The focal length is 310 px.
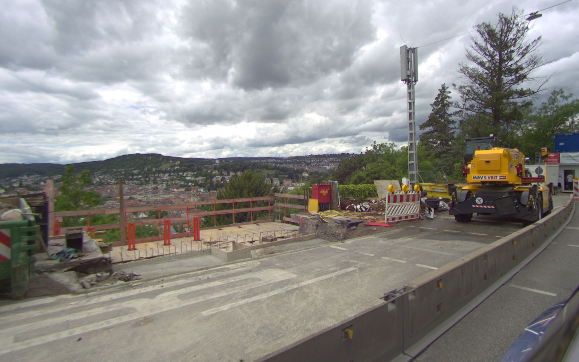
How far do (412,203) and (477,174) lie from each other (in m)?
2.41

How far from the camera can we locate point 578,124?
38919 millimetres

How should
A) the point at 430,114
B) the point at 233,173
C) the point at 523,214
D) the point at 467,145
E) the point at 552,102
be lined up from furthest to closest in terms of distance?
the point at 552,102
the point at 430,114
the point at 233,173
the point at 467,145
the point at 523,214

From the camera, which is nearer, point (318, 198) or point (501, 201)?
point (501, 201)

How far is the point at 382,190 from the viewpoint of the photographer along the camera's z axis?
52.1ft

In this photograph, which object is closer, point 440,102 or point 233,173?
point 233,173

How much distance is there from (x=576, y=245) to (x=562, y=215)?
2.83 meters

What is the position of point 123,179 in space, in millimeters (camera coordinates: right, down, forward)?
(-5257, -52, 9734)

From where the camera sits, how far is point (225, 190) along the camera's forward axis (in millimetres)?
21221

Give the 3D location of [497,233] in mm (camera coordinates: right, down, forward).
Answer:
(5492, 1336, 8265)

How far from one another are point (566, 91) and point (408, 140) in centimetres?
2860

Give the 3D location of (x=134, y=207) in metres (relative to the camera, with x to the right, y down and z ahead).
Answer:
(-5.02, 0.83, 9.99)

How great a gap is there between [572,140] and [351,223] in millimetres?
32827

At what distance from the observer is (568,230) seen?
860cm

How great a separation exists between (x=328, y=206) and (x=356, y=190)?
2.20m

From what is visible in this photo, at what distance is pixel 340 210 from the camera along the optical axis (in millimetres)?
12543

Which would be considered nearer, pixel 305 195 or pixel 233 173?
pixel 305 195

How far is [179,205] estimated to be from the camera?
10940mm

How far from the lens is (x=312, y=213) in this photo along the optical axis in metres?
11.7

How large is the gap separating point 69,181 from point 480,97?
117 ft

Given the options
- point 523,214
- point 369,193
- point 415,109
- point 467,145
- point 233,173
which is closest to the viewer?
point 523,214

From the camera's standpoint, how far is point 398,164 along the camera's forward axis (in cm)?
2189

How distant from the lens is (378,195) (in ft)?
51.2
